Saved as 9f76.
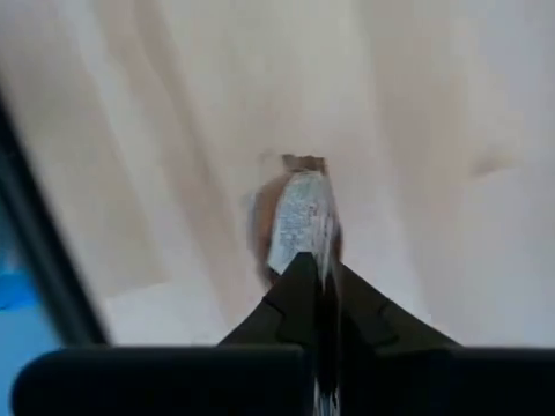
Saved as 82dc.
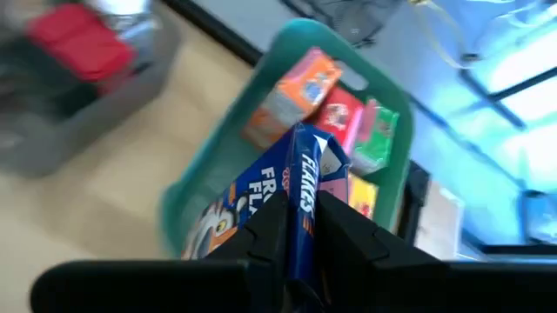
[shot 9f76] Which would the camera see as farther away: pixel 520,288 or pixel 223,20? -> Pixel 520,288.
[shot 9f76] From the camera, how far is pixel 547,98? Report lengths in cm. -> 20.1 centimetres.
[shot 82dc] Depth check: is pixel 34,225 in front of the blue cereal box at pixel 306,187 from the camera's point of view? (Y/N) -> N.
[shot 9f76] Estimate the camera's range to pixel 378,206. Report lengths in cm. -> 21.4 centimetres.
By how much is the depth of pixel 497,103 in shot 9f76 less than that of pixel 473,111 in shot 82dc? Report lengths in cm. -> 197.6 centimetres.
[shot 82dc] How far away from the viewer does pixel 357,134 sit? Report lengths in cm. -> 26.5 centimetres.
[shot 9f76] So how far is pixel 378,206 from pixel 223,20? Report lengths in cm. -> 12.9 centimetres.
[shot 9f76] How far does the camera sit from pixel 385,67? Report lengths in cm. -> 19.6 centimetres.
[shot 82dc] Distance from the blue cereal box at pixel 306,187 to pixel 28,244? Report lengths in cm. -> 27.8 centimetres.
